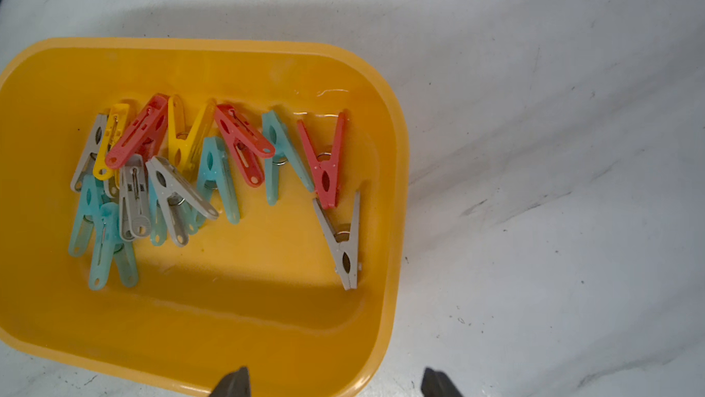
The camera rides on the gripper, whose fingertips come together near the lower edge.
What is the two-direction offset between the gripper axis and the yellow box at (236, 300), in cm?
left 7.0 cm and down 7.7 cm

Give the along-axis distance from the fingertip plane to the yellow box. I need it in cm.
about 11.7 cm

